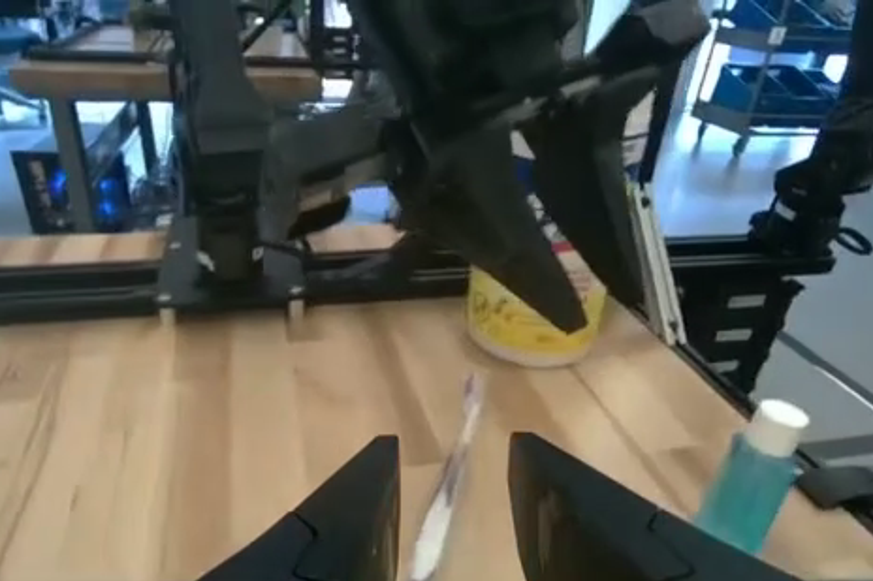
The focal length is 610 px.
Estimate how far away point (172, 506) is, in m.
0.344
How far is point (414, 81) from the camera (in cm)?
20.8
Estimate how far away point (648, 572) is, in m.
0.061
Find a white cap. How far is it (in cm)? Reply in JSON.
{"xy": [779, 423], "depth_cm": 29.6}
